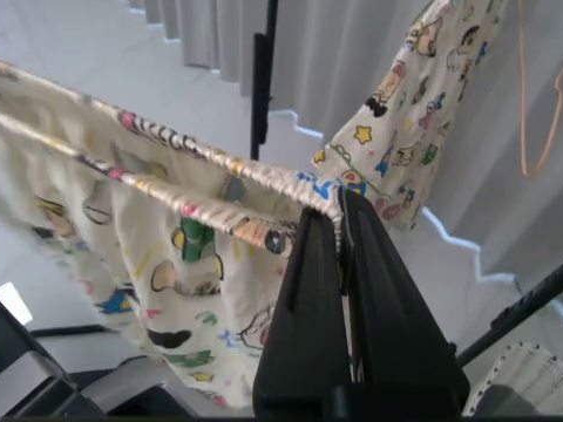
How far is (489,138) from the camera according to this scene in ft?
3.751

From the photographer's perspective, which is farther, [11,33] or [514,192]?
[11,33]

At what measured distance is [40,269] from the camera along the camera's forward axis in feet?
3.855

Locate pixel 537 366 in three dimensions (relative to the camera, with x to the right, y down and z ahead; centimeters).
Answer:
(51.2, 31.1, 72.0)

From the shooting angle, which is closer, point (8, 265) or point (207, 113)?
point (8, 265)

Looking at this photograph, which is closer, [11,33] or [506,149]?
[506,149]

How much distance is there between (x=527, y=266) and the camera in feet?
4.049

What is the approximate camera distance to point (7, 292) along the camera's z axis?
1.117 metres

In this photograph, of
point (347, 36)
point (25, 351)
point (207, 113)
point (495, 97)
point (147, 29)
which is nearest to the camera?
point (25, 351)

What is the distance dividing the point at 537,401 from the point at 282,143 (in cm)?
127.4

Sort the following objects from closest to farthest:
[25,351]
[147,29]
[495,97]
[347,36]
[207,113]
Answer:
[25,351] < [495,97] < [347,36] < [207,113] < [147,29]

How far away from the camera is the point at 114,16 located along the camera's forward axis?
2.198 m

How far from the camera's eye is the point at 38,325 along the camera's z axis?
1070 millimetres

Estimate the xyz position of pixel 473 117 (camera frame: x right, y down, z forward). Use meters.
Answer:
(0.607, -0.295, 1.158)

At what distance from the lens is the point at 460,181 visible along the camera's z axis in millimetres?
1301

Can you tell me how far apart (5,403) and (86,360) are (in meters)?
0.573

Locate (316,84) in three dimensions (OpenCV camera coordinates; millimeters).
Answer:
(147, -527, 1576)

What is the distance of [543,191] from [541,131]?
18.4 cm

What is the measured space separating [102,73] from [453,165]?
5.443 feet

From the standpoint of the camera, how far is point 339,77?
4.777 ft

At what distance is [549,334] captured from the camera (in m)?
1.193

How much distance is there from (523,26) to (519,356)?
0.815 m

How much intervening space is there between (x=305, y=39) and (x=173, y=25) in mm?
921
